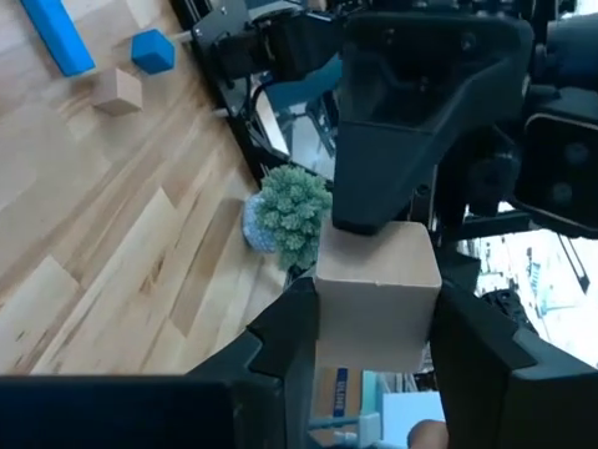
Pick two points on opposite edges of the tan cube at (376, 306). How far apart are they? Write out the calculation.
Physical span ≈ 3.6 cm
Opposite edges: (376, 370), (378, 234)
Span in pixels = √((378 - 376)² + (370 - 234)²) = 136 px
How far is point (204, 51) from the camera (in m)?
0.514
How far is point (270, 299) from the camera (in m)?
0.651
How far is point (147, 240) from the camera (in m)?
0.397
